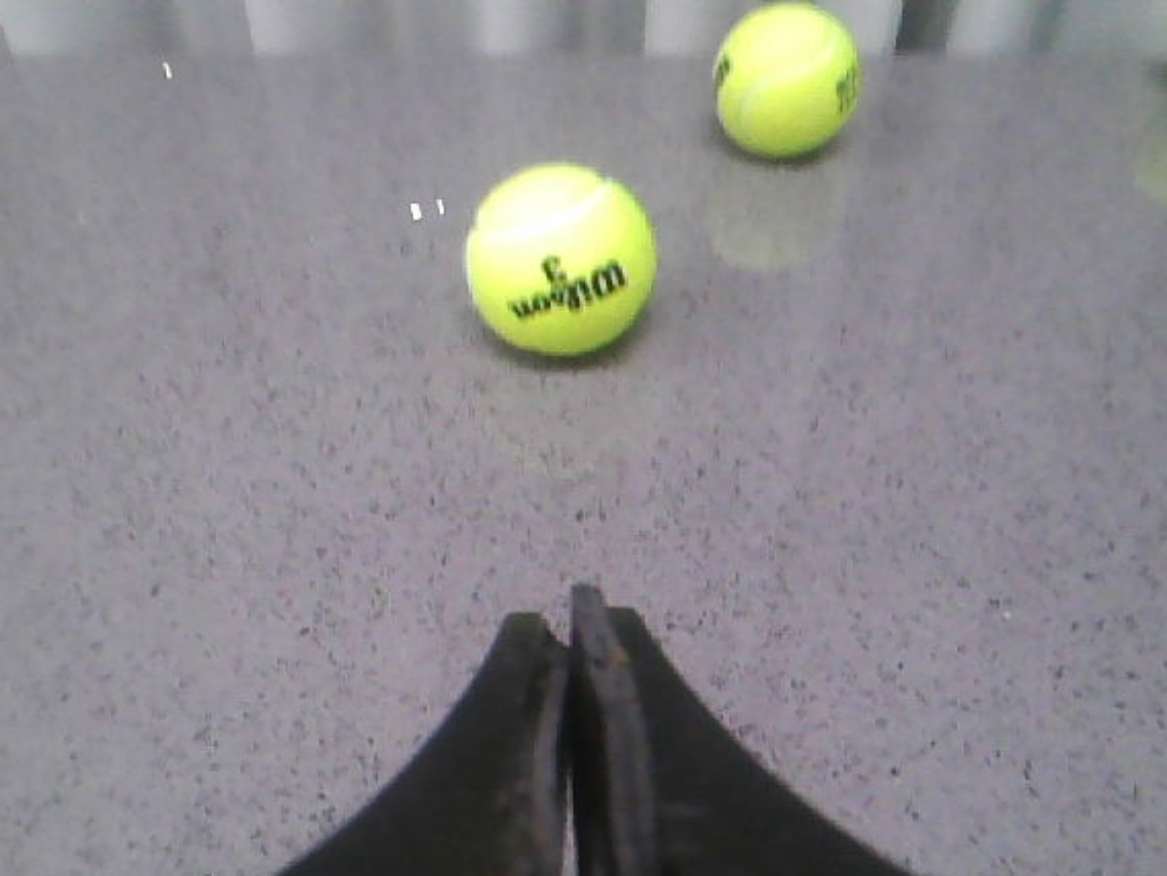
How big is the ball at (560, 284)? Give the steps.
Real size ≈ 6.6 cm
Edges: (560, 163), (560, 354)
Apparent size = 354 − 163 = 191 px
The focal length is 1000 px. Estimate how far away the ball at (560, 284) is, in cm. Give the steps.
Distance = focal length × real size / apparent size = 1000 × 6.6 / 191 = 34.6 cm
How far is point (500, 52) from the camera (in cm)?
59.4
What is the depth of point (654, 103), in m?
0.537
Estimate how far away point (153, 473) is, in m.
0.338
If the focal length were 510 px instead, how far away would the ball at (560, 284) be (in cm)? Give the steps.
Distance = focal length × real size / apparent size = 510 × 6.6 / 191 = 17.6 cm
